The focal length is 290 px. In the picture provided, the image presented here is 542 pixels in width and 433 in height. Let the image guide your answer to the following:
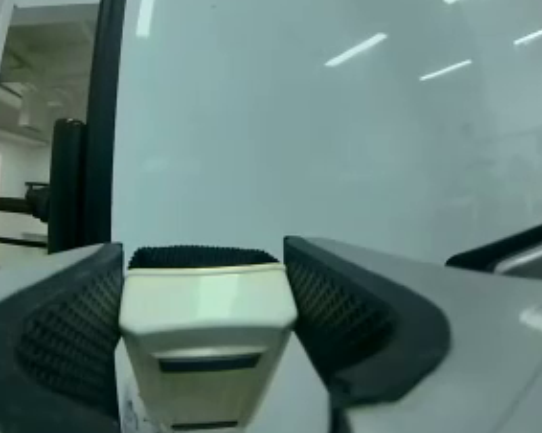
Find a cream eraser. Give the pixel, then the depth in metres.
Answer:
[205, 319], 0.080 metres

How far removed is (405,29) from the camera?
0.849 ft

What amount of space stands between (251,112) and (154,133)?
2.88 inches

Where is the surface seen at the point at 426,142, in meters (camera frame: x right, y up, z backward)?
(0.153, 0.062, -0.274)

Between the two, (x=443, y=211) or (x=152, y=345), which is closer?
(x=152, y=345)

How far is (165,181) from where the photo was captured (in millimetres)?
183

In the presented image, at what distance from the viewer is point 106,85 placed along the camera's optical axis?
0.511 feet

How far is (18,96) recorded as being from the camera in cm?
223.4

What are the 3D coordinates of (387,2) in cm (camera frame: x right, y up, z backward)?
(13.7, 20.8, -24.9)

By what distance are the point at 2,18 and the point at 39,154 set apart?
222.0cm

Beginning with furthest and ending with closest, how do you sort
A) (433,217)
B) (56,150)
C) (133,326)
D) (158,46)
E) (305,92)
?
(433,217)
(305,92)
(158,46)
(56,150)
(133,326)

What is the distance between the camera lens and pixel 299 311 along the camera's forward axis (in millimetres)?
100

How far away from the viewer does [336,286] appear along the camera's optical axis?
8.3 centimetres

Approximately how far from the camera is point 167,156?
18.2cm

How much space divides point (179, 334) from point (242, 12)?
221 mm

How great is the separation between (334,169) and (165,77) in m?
0.148

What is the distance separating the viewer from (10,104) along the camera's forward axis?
2.212 meters

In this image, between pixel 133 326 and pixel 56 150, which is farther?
pixel 56 150
